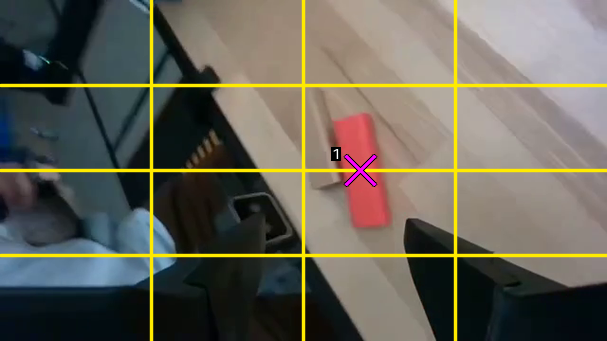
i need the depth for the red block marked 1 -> Around 0.210 m.
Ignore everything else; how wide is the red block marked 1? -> Around 0.027 m.
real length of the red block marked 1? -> Around 0.077 m.
